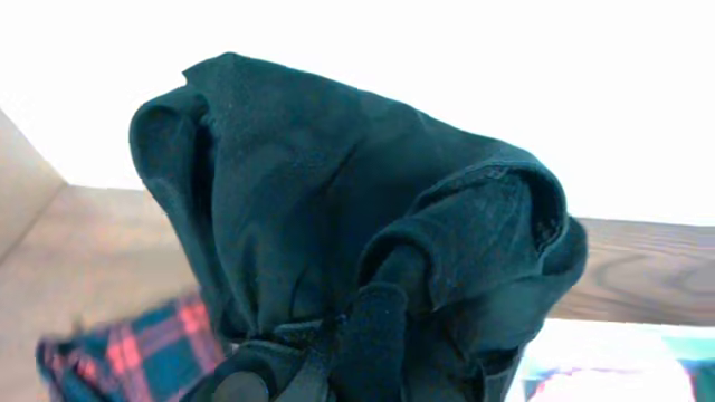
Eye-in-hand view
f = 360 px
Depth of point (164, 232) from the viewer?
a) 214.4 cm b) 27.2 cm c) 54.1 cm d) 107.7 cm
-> c
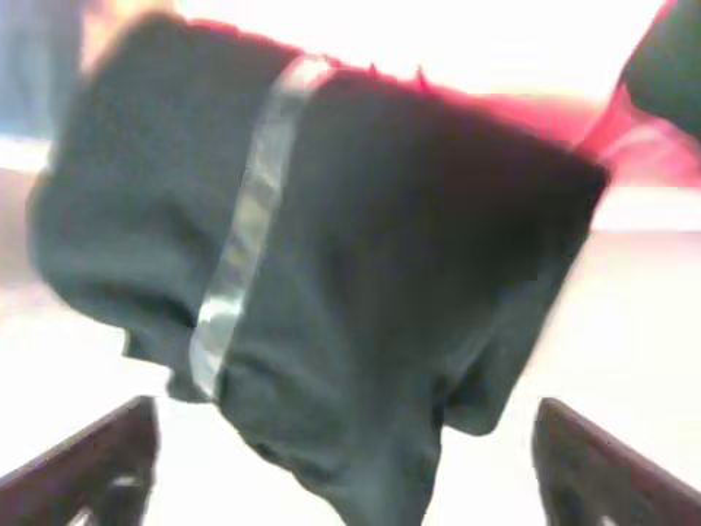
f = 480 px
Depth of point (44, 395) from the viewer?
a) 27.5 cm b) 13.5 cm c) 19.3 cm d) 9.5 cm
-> a
